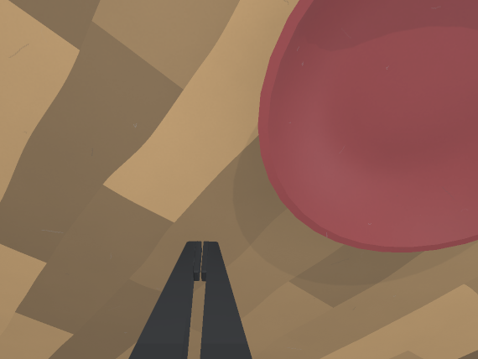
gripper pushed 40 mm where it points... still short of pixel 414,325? no
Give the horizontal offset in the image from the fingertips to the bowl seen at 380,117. Close to 6.3 cm to the right.
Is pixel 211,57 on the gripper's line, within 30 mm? no
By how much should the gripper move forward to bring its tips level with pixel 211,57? 1.7 cm.
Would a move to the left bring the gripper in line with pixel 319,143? no
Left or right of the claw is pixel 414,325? That's right.
